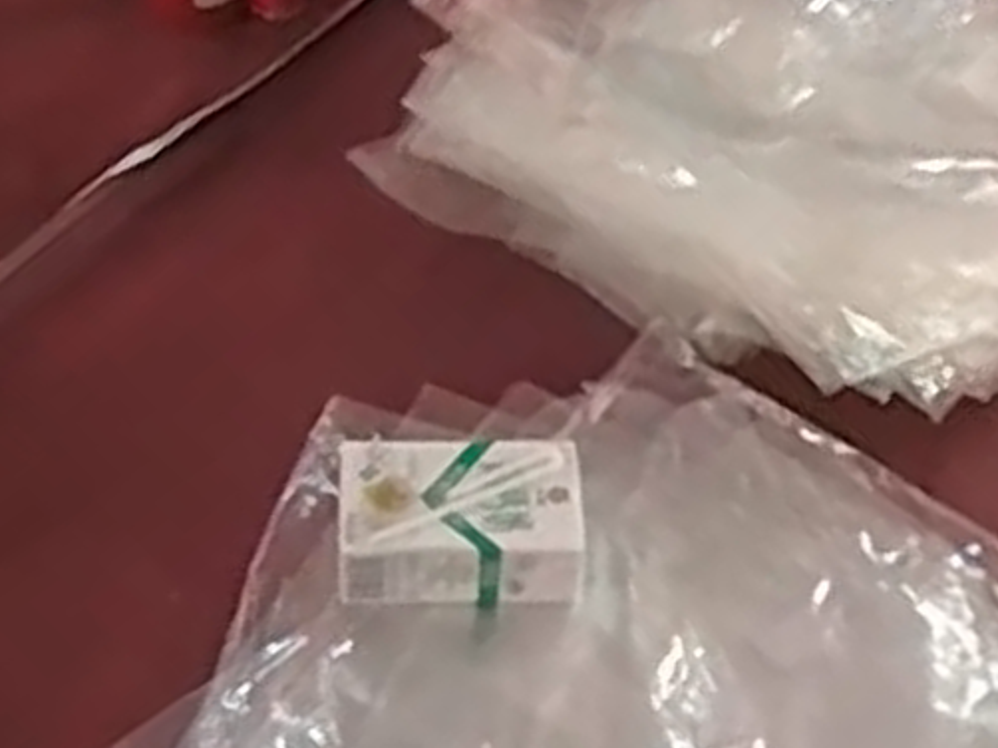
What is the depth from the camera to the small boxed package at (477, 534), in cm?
69.6
